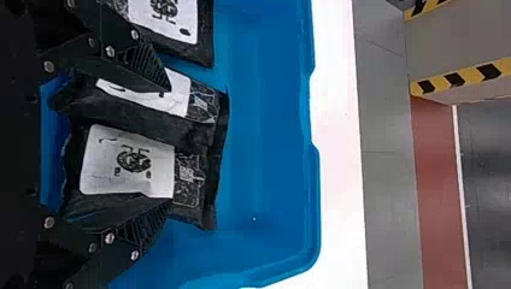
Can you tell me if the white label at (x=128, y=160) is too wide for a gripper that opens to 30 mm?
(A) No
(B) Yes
B
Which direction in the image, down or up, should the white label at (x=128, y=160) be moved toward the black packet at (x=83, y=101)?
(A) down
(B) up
B
